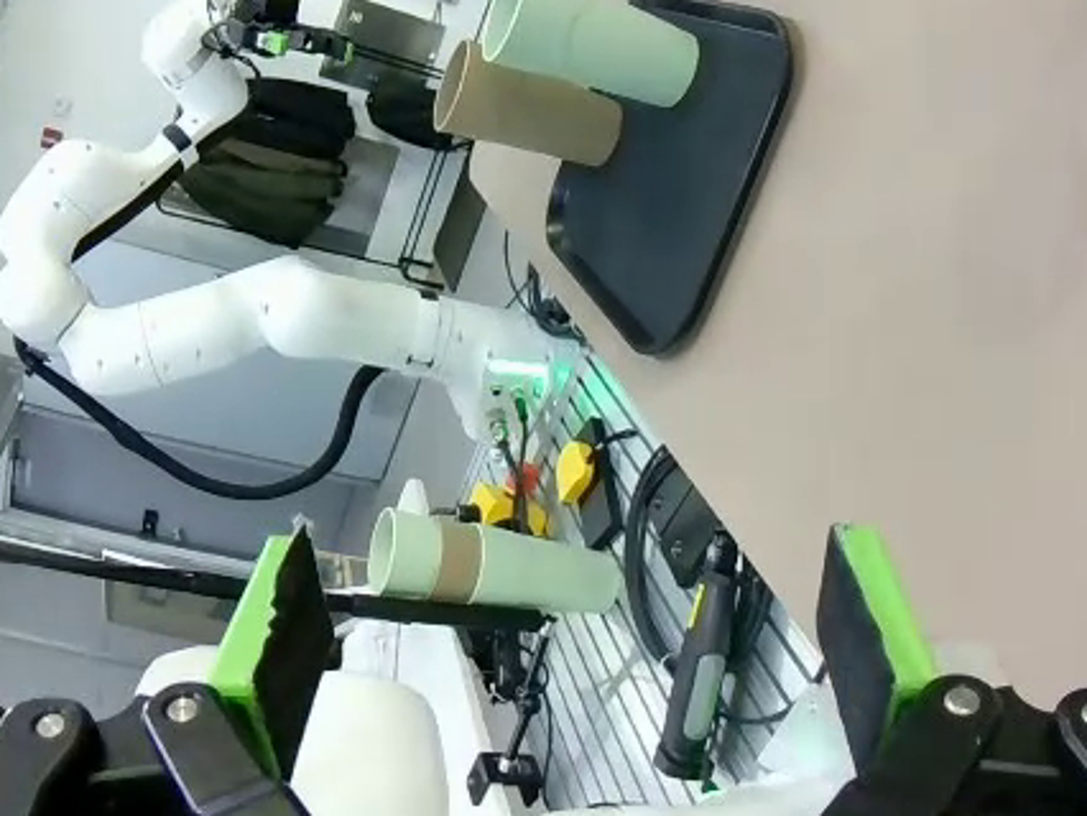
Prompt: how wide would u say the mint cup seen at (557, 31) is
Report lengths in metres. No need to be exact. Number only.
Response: 0.07

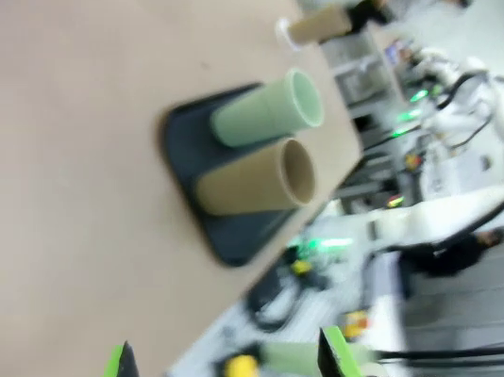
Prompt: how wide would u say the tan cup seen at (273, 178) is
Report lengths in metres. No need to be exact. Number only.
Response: 0.07

